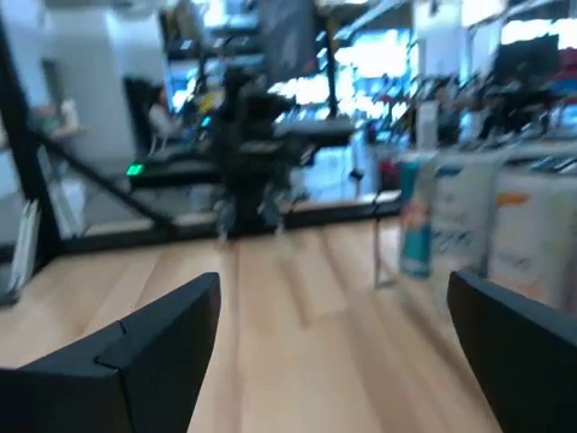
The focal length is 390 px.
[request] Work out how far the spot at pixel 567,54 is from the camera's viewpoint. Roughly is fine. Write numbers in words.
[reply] four hundred four centimetres
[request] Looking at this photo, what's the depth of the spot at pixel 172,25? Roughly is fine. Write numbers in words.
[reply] four hundred ninety-eight centimetres
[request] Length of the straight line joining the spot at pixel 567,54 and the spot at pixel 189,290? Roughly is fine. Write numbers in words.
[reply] five hundred twenty-eight centimetres
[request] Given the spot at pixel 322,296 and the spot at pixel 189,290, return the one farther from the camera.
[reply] the spot at pixel 322,296
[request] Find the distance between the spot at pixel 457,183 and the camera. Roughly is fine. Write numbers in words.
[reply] thirty-one centimetres
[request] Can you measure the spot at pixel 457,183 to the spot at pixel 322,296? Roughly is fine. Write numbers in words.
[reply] twenty-five centimetres
